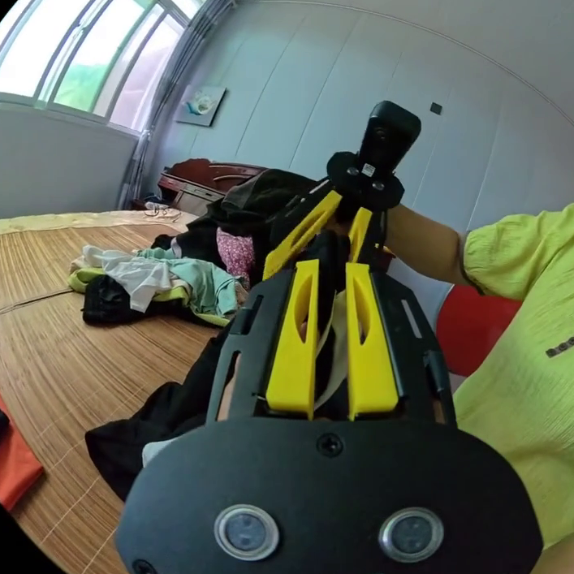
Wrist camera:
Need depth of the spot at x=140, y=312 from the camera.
About 61.2 cm.
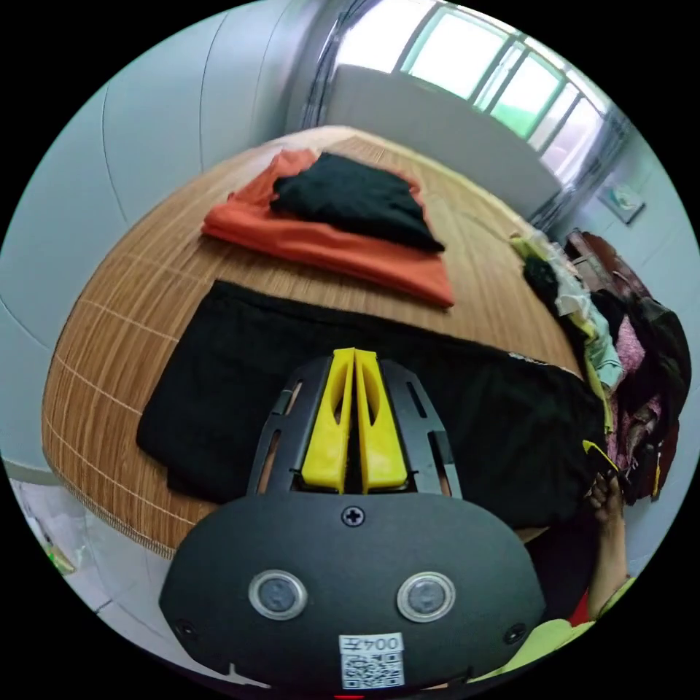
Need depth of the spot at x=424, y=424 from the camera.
About 7.8 cm.
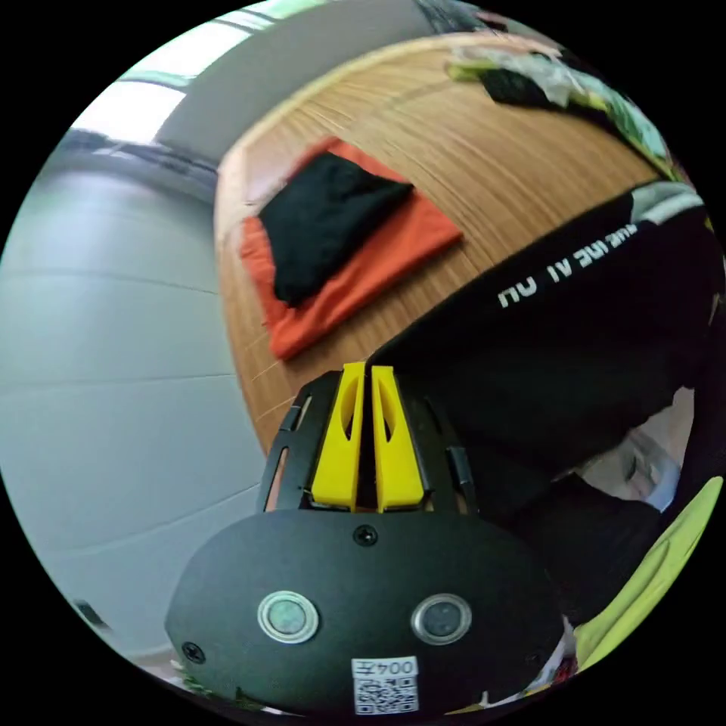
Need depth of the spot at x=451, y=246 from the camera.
About 21.8 cm.
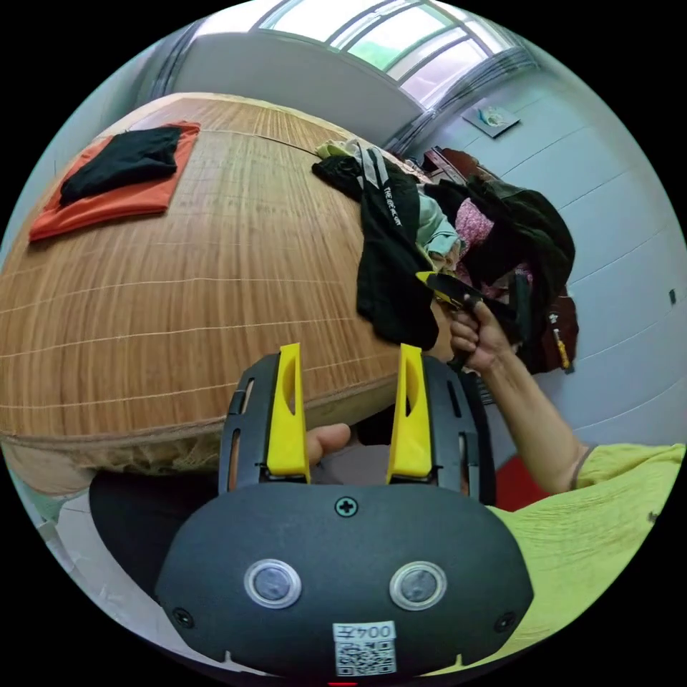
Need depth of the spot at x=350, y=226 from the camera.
About 41.9 cm.
